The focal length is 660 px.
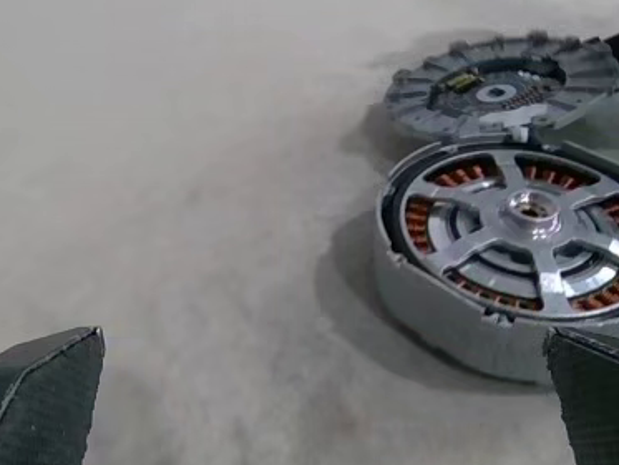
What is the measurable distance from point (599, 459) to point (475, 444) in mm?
89

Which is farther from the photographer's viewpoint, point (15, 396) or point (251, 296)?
point (251, 296)

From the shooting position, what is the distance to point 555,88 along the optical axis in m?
0.26

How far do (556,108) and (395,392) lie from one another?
0.13m

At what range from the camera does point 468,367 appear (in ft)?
0.64

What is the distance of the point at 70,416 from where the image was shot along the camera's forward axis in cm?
8.4

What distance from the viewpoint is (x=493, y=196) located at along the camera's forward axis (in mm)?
207

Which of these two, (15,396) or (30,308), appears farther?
(30,308)

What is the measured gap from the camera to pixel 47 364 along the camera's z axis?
0.256 feet

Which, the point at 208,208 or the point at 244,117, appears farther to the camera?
the point at 244,117

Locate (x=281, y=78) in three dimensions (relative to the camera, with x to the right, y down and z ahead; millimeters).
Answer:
(-14, -75, 325)

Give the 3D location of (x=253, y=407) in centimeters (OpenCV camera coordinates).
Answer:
(-1.6, 5.1, 18.2)

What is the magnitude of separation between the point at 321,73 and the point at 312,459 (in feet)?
0.69

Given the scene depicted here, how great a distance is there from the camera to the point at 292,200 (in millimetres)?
251

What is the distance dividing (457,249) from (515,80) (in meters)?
0.11

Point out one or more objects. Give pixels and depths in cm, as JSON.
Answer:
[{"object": "lid", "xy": [503, 80], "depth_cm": 27.2}, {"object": "spoked rotor", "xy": [530, 216], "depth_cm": 20.0}]

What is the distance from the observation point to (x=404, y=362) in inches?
7.64

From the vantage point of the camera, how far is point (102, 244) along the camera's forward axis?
0.23 metres
